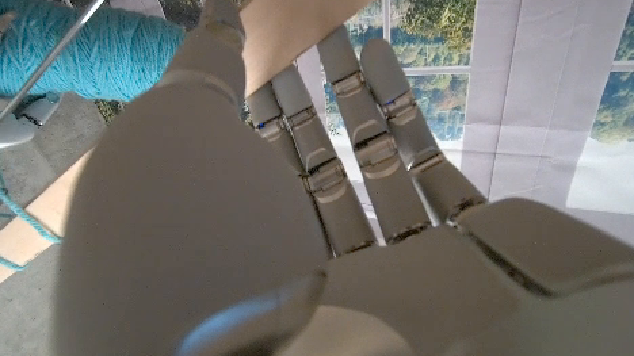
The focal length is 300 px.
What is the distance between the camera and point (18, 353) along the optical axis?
80.9 cm

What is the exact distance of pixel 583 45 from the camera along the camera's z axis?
375mm

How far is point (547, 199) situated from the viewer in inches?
19.16

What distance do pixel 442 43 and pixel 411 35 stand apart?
0.148 feet

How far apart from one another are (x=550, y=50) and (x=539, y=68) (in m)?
0.021

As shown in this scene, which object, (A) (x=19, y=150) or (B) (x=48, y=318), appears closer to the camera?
(A) (x=19, y=150)

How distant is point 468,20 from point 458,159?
0.197 metres

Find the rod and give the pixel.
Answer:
[308,2]

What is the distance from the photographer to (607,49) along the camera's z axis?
0.367 meters

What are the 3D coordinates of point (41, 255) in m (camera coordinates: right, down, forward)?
(-0.783, 0.201, 0.833)

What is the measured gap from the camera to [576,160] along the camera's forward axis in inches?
17.42

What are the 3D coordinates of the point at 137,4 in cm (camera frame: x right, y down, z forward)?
(-37.9, -33.6, 61.6)

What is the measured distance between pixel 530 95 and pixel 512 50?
6.4 cm

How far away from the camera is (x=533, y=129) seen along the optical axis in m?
0.444

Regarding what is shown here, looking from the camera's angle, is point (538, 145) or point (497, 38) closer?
point (497, 38)

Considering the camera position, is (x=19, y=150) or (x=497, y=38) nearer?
(x=497, y=38)

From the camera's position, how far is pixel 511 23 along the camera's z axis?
39.2cm

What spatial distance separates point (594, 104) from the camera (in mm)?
400
